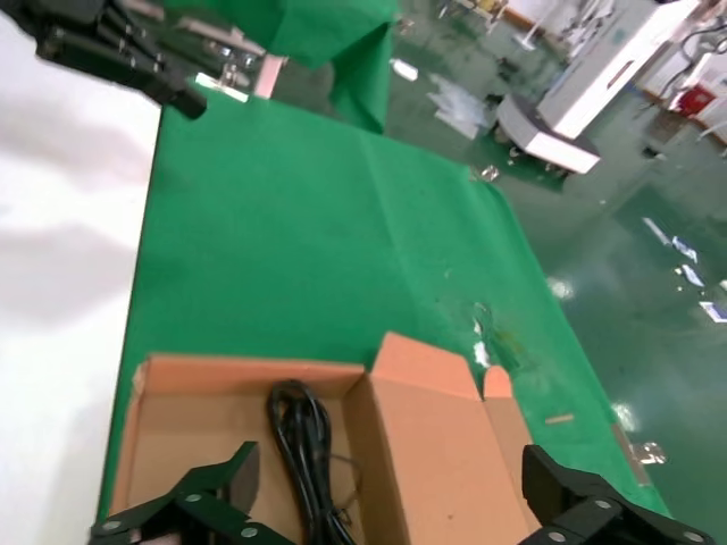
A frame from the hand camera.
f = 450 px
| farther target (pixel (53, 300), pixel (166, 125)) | pixel (166, 125) |
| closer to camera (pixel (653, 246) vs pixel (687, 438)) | pixel (687, 438) |
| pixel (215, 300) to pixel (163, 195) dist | 13.6 cm |
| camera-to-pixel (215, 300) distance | 41.9 cm |
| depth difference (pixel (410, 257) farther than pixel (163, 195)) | 13.2 cm |
